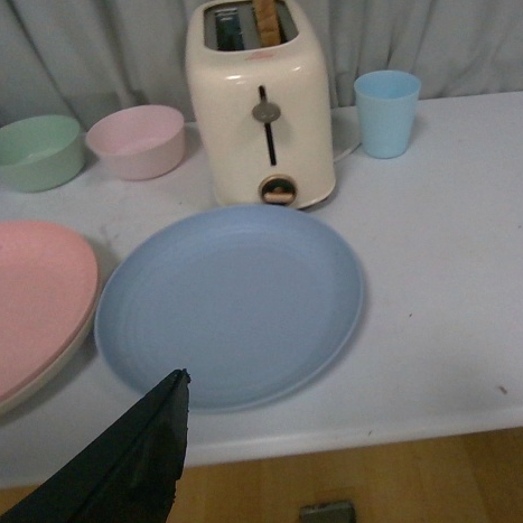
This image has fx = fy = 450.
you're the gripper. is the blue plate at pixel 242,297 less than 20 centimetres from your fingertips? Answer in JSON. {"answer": false}
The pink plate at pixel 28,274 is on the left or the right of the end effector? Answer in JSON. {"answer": "left"}
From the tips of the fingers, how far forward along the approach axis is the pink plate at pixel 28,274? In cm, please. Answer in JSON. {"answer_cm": 30.1}
